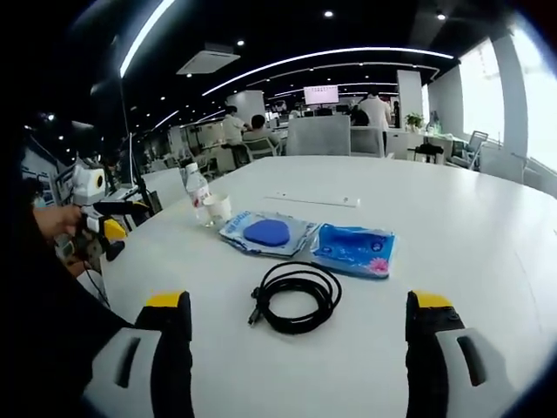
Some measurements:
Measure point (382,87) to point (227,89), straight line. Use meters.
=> 5.15 meters
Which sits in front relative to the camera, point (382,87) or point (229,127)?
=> Point (229,127)
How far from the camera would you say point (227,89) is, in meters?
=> 4.92 meters
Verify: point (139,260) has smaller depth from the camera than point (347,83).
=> Yes
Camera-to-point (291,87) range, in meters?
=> 5.27 meters
